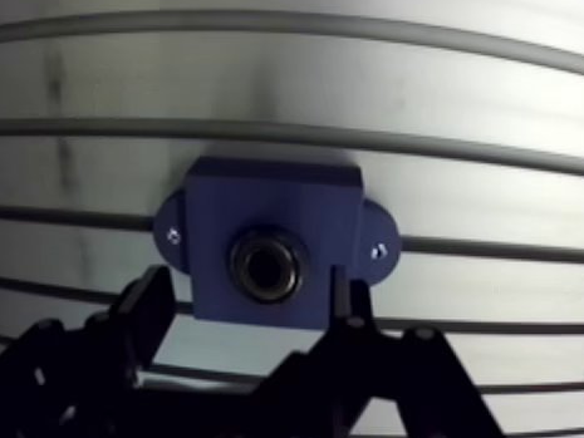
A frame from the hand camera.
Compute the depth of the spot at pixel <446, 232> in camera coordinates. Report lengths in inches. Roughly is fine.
About 9 inches
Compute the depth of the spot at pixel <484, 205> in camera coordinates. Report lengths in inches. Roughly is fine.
About 9 inches
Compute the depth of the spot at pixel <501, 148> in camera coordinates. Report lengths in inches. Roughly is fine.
About 8 inches
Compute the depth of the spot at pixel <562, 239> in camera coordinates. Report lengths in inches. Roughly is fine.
About 9 inches
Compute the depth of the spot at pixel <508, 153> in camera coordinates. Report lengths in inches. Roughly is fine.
About 8 inches
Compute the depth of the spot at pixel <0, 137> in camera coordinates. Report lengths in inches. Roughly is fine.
About 9 inches
